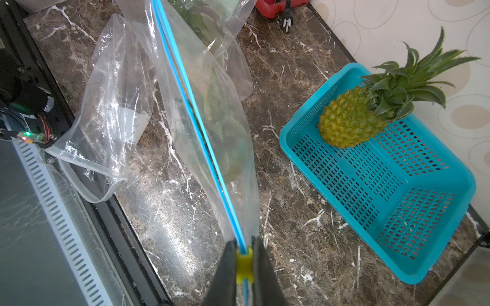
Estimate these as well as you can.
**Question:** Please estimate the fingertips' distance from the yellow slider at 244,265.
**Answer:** 0.012 m away.

